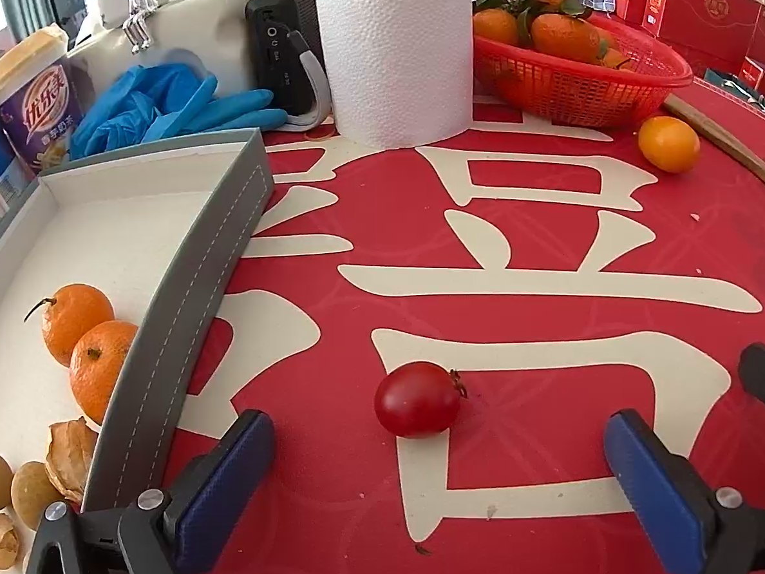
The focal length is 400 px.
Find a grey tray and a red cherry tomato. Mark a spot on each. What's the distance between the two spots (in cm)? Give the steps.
Grey tray: at (192, 275), depth ~ 11.6 cm
Red cherry tomato: at (418, 399), depth ~ 10.1 cm
Gap in the image plane ~ 8.6 cm
Depth gap = 11.6 - 10.1 = 1.5 cm
Distance = sqrt(gap in the image plane**2 + depth gap**2) = sqrt(8.6**2 + 1.5**2) = 8.7 cm
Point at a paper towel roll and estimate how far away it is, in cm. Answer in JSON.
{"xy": [395, 49], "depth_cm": 15.6}
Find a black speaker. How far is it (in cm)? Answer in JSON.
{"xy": [279, 49], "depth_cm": 18.7}
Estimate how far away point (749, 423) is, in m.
0.11
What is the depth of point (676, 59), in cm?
20.2
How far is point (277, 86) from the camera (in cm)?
20.5
